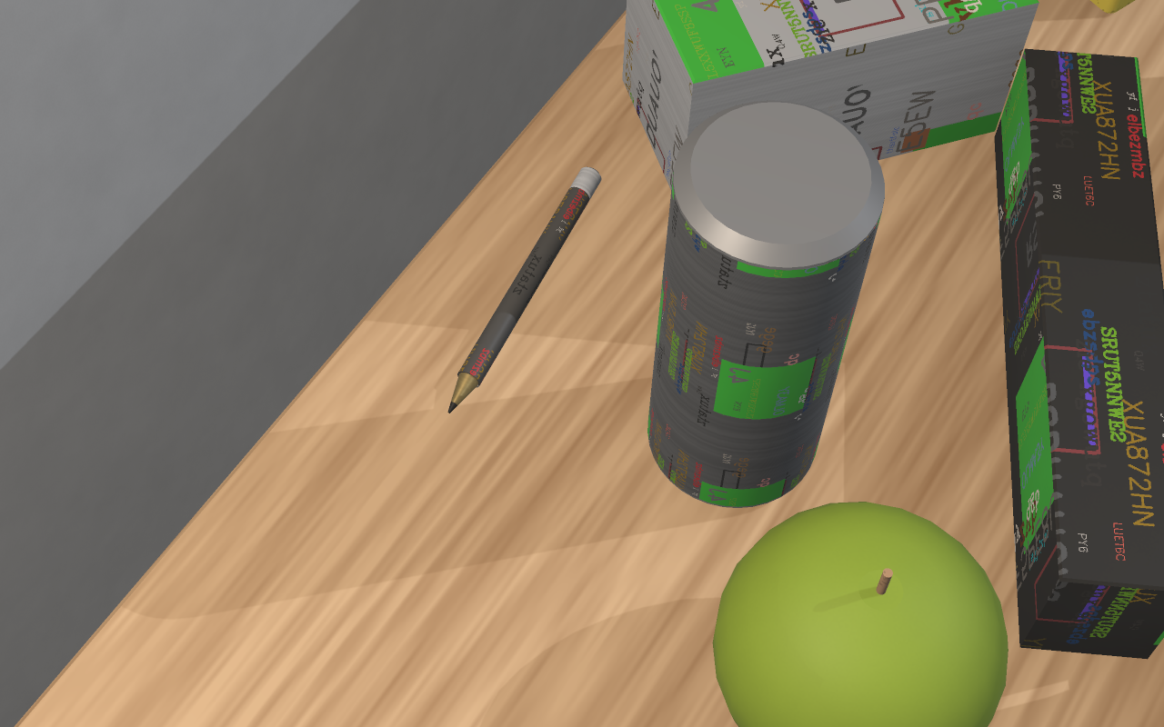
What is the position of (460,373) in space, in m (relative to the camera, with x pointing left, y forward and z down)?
(0.038, 0.543, 0.003)

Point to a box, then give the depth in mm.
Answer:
(1083, 354), 502 mm

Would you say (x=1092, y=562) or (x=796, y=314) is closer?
(x=796, y=314)

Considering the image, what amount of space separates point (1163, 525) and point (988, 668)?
0.074 m

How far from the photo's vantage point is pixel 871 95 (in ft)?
1.858

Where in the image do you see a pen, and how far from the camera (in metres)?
(525, 284), 0.560 metres

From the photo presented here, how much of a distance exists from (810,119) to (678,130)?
13.0 cm

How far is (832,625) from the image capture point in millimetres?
430

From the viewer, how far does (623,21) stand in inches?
24.92

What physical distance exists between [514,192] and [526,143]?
22 millimetres

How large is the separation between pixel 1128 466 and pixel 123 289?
0.625 meters

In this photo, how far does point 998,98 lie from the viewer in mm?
591

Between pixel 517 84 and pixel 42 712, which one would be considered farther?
pixel 517 84

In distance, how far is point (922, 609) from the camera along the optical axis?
432 millimetres

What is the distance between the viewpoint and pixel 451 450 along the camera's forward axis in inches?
21.07

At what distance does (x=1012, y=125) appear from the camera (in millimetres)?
576

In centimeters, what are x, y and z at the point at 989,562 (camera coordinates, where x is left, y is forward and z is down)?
(-12.3, 51.8, 6.0)

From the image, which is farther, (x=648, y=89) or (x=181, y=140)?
(x=181, y=140)

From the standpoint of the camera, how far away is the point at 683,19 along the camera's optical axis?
545 millimetres
